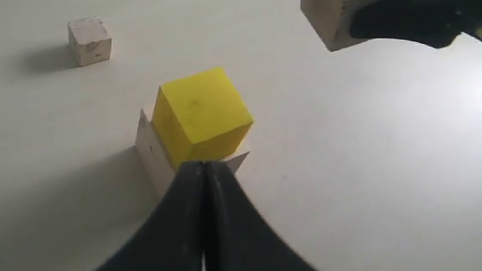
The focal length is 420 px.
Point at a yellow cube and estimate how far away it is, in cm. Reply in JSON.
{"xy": [202, 120], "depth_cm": 34.1}
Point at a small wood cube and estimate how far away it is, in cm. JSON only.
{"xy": [89, 36], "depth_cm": 49.5}
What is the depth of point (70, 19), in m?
0.558
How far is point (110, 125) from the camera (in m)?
0.479
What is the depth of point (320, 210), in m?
0.471
